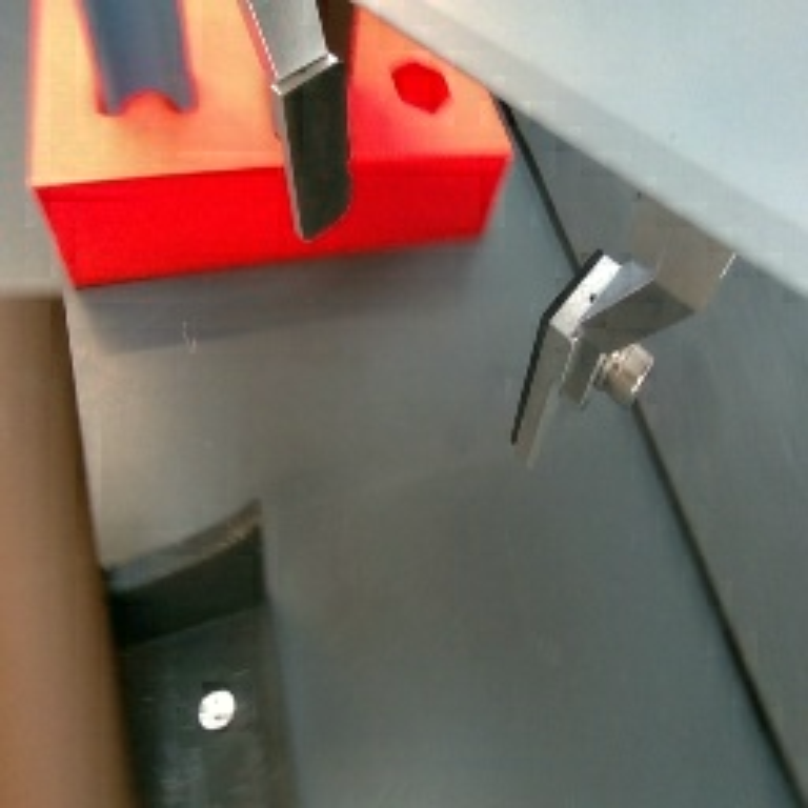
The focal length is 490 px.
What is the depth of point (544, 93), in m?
0.074
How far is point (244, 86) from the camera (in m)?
0.245
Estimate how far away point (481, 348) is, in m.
0.276
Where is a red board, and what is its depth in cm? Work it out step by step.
Position in the image: (153, 190)
Edge pixels: (29, 143), (506, 143)
Size in pixels = 506 − 29 = 477 px
Physical size ≈ 22.5 cm
Depth = focal length × physical size ÷ size in pixels = 490 × 22.5 ÷ 477 = 23.1 cm
